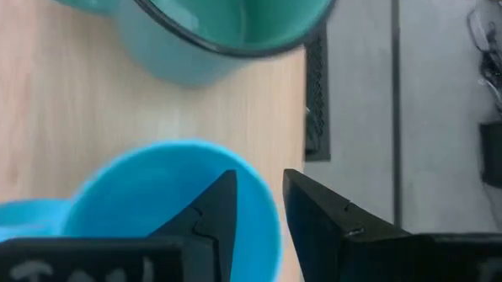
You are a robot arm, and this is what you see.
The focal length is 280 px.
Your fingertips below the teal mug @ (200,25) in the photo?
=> Yes.
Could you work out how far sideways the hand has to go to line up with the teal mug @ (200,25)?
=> Probably 3.6 centimeters left.
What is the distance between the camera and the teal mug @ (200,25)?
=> 20.5 centimeters, roughly.
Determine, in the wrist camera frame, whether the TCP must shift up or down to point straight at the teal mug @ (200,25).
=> Needs to go up.
